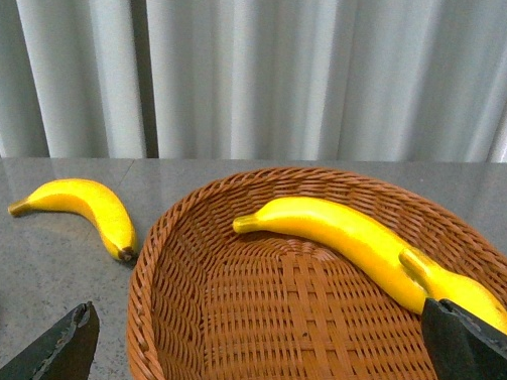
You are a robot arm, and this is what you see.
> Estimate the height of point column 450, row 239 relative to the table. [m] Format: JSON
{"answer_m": 0.054}
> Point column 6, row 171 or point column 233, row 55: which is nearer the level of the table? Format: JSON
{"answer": "point column 6, row 171"}
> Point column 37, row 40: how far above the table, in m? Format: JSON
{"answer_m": 0.169}
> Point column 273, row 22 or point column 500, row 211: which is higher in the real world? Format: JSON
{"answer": "point column 273, row 22"}
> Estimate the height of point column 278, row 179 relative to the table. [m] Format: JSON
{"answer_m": 0.062}
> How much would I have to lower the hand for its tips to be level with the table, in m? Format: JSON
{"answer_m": 0.157}
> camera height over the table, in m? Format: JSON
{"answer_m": 0.227}
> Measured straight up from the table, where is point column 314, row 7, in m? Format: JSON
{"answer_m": 0.208}
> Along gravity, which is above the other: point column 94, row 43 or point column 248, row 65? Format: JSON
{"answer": "point column 94, row 43"}
